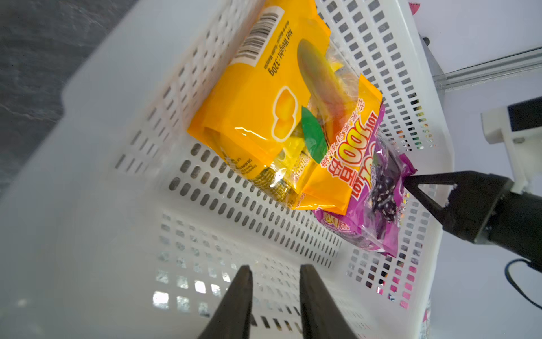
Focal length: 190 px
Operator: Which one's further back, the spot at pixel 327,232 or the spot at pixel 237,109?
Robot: the spot at pixel 327,232
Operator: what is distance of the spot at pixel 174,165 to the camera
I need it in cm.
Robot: 16.0 centimeters
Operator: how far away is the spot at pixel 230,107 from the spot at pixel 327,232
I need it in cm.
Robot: 23.3 centimeters
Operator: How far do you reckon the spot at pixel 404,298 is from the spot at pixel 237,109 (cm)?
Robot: 28.7 centimeters
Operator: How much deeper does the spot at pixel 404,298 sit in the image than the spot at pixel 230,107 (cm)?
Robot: 11.6 centimeters
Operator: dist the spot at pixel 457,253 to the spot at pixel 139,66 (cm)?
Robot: 78.9 centimeters
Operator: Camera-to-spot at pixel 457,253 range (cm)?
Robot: 54.1 centimeters
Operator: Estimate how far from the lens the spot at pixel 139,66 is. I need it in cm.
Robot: 6.5 centimeters
